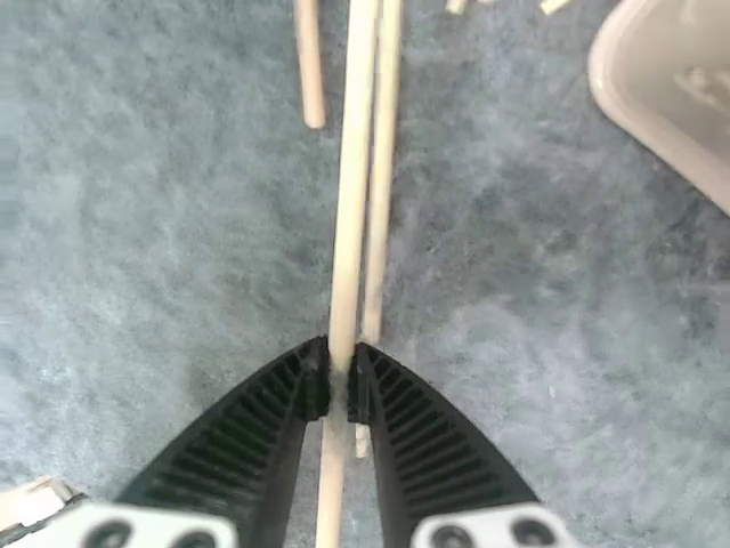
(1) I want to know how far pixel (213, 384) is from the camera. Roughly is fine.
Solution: Estimated at 19 centimeters.
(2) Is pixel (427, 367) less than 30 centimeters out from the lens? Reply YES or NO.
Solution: YES
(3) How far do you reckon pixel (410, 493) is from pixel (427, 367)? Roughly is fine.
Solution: roughly 9 centimeters
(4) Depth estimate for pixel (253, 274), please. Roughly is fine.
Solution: Roughly 18 centimeters.
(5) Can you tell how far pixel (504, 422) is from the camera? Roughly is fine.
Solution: Maybe 18 centimeters.
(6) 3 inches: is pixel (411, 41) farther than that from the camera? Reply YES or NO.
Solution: YES
